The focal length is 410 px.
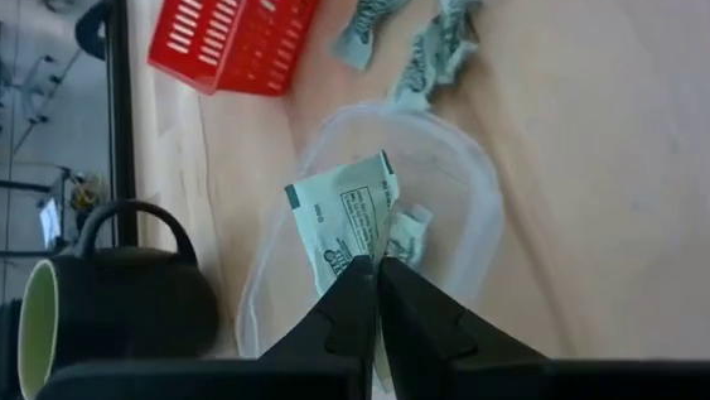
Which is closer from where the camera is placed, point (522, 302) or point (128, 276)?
point (522, 302)

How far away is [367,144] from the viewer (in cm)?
23.2

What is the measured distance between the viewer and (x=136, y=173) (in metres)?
0.41

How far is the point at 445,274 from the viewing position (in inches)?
7.55

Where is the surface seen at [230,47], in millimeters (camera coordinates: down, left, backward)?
(-88, 72, -232)

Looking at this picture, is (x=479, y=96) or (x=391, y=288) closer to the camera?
(x=391, y=288)

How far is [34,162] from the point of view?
3.28 metres

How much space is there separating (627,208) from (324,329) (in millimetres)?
137

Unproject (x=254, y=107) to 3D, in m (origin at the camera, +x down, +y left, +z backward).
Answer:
(-0.069, 0.075, -0.302)

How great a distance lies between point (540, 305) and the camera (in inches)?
6.54

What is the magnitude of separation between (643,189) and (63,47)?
4.26m

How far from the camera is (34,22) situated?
11.226 feet

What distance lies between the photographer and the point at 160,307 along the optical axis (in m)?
0.25

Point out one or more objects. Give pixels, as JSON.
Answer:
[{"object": "clear tub", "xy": [463, 162]}]

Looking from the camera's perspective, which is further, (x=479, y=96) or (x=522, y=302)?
(x=479, y=96)

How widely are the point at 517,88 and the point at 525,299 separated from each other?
91 mm

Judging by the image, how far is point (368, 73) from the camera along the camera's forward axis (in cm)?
23.7

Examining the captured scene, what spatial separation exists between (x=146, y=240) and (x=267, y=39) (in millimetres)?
240
